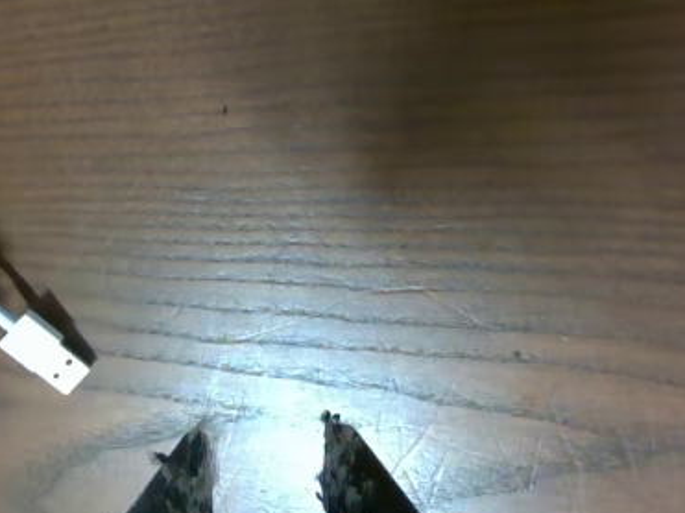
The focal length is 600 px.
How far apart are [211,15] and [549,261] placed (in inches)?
4.19

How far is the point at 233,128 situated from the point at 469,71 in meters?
0.061

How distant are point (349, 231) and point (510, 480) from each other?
81 mm

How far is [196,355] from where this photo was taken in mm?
172

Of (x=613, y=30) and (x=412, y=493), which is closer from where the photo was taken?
(x=613, y=30)

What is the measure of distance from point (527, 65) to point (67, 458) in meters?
0.176

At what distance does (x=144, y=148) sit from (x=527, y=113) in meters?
0.099

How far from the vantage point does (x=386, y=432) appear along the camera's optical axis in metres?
0.170

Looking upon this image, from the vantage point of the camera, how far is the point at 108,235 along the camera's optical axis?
0.550 feet

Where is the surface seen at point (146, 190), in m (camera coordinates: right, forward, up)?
(-0.055, 0.164, 0.019)

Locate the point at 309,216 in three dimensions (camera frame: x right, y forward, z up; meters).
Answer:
(-0.009, 0.161, 0.011)

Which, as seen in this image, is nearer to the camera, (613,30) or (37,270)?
(613,30)

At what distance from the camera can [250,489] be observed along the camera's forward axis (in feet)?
0.585

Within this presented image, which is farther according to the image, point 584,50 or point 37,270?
point 37,270

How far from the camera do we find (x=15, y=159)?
166 mm

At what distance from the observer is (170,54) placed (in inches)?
6.18

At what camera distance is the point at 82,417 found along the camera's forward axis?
0.180 metres

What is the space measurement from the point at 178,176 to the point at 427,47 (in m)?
0.072

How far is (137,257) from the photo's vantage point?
0.551 ft

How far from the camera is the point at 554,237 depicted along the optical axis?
15.7cm

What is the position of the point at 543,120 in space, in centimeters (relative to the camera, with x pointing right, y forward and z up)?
(4.7, 15.2, 3.2)
